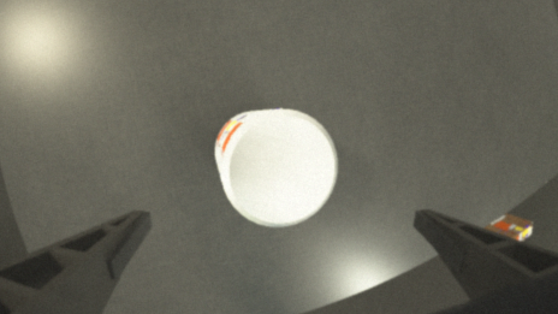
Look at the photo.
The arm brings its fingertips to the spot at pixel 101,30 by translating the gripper 6.4 in left, 3.9 in up and 7.0 in forward.
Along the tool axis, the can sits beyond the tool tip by 3.2 in.
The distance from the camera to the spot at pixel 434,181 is 13.1 in.
